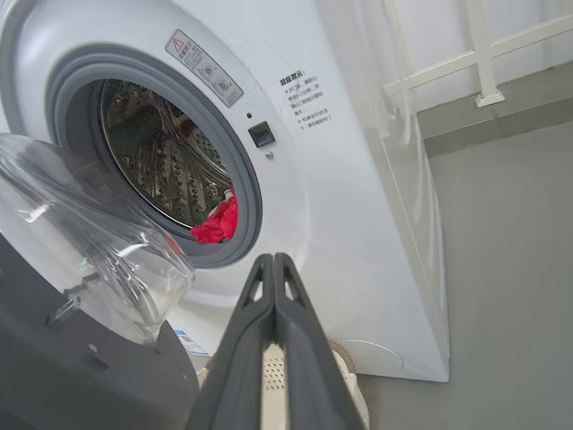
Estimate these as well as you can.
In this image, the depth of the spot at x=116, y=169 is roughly 475 millimetres.
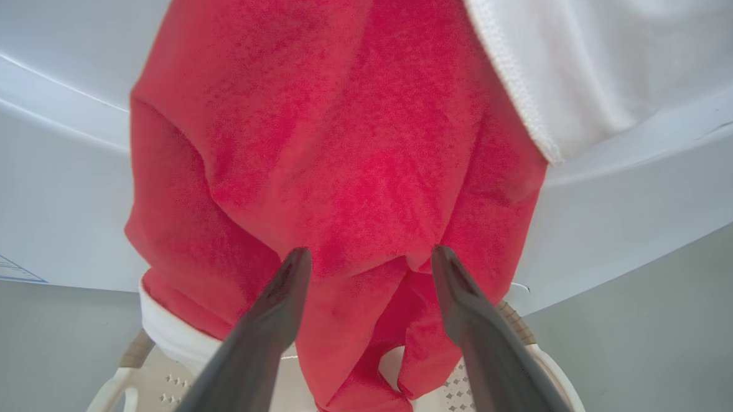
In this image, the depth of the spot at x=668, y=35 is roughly 99 millimetres.
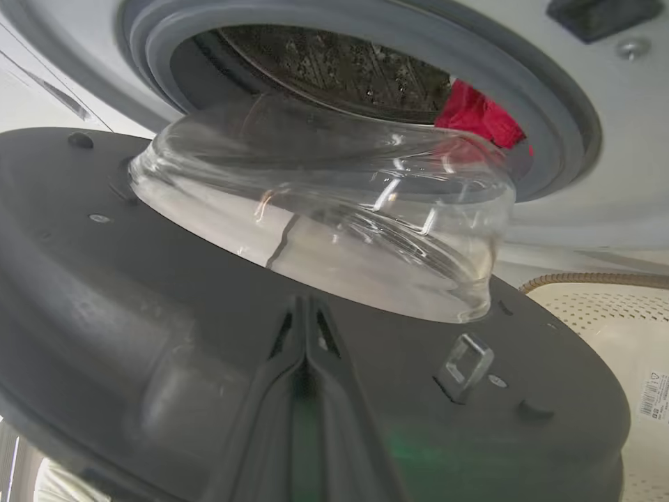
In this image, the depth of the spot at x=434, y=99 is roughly 419 millimetres.
